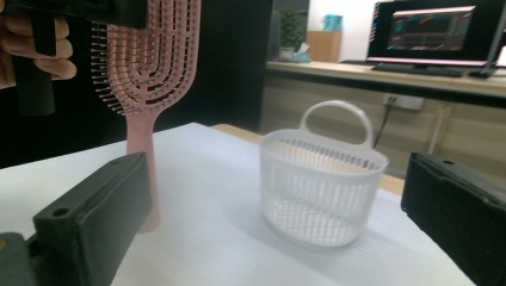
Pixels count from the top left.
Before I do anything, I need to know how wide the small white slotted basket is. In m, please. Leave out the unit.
0.125
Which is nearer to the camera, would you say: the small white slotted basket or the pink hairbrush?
pink hairbrush
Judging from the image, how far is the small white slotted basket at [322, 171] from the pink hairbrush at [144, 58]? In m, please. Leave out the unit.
0.177
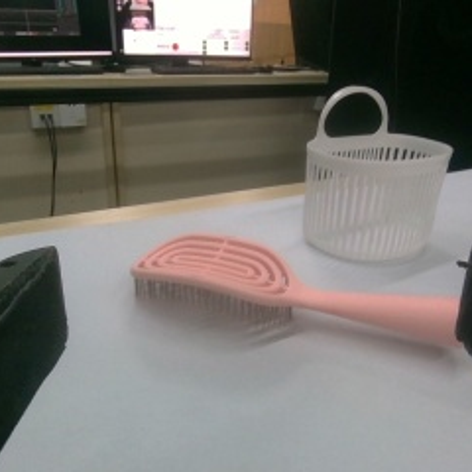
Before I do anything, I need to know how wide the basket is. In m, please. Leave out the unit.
0.115
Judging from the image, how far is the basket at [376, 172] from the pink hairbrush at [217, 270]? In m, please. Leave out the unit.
0.152
